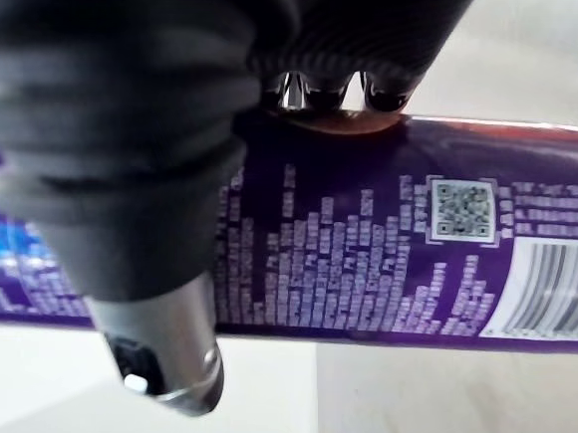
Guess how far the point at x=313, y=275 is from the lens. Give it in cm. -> 8.4
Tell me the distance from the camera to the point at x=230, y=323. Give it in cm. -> 8.9
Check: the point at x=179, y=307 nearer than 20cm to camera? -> yes
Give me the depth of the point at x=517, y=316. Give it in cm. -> 9.2
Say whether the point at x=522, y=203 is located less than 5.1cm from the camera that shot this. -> no
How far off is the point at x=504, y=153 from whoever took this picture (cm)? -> 9.5
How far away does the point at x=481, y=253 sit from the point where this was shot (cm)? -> 8.6
